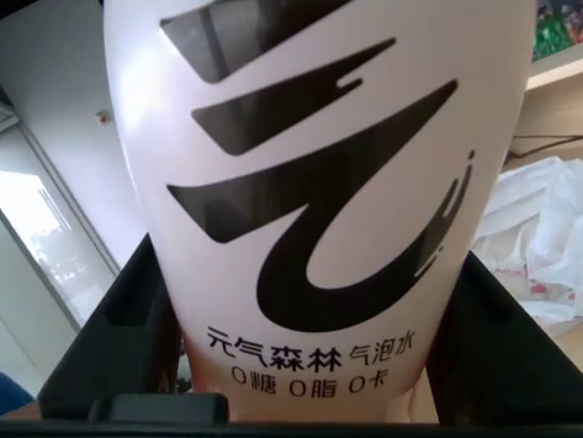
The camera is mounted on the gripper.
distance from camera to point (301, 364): 2.9 inches
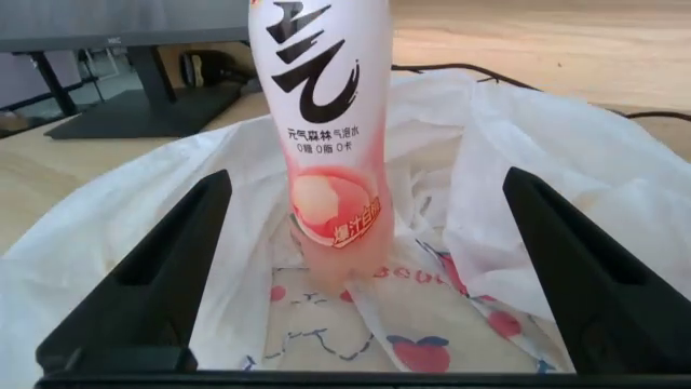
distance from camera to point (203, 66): 23.7 inches
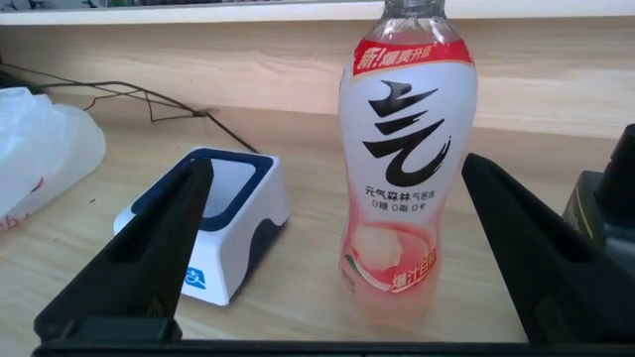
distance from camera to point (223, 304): 8.9 inches
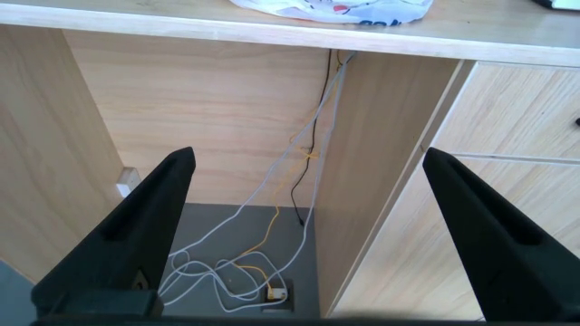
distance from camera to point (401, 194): 17.4 inches
